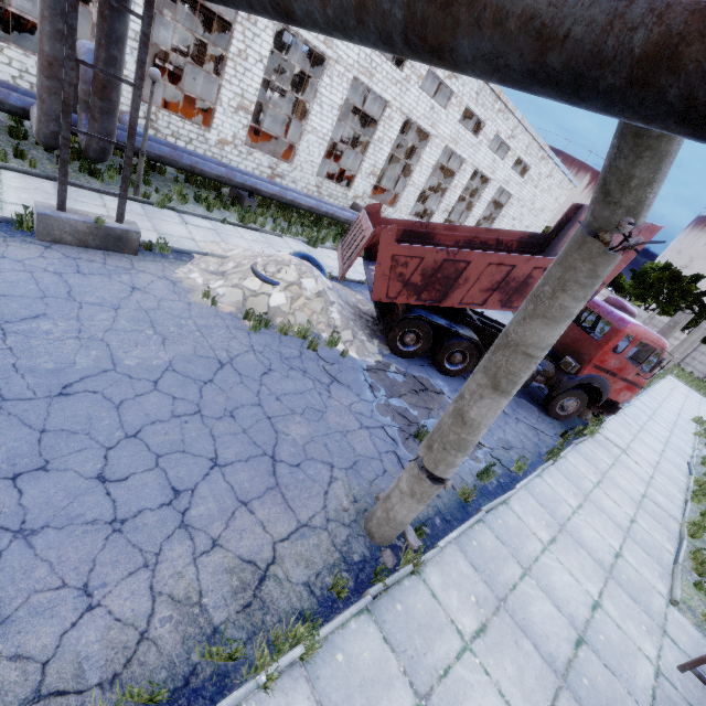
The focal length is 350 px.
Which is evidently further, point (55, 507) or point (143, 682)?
point (55, 507)

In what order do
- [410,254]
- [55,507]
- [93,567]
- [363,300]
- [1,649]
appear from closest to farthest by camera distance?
[1,649] < [93,567] < [55,507] < [410,254] < [363,300]

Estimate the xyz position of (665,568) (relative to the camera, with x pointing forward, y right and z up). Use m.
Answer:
(7.68, 6.81, -4.69)

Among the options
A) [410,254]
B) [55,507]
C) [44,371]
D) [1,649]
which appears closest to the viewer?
[1,649]

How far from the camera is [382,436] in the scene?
6949mm

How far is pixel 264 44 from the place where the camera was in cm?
1533

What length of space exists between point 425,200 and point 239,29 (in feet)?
96.5

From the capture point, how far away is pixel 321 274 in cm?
1052

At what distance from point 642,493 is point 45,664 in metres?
13.2

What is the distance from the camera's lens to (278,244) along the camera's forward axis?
529 inches

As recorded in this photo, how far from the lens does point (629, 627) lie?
5.84m

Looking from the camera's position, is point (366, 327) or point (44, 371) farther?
point (366, 327)

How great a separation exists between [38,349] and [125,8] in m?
5.79

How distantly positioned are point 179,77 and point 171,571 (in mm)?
32689

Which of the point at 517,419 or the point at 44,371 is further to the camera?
the point at 517,419

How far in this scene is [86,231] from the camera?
7.35 m

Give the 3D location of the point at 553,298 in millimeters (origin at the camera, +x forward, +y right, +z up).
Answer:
(2875, 1631, 445)

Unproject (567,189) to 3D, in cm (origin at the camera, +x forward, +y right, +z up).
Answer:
(3788, 2302, 1758)

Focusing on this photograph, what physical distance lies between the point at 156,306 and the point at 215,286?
1.75 m

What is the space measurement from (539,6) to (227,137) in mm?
18928

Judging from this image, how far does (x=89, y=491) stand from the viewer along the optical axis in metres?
3.88

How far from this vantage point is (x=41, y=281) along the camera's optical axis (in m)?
6.14

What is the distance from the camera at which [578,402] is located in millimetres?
11273
